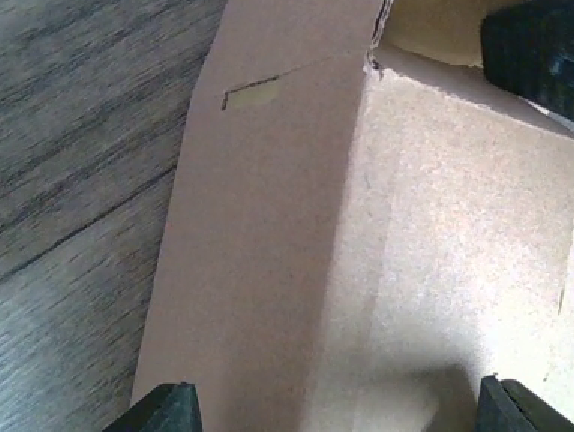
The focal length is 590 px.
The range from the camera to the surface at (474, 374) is 93 millimetres.
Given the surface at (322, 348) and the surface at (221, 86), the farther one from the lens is the surface at (221, 86).
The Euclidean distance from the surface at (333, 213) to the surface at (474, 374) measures 37 millimetres.
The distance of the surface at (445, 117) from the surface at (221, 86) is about 73 millimetres.
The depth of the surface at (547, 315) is 100 millimetres.
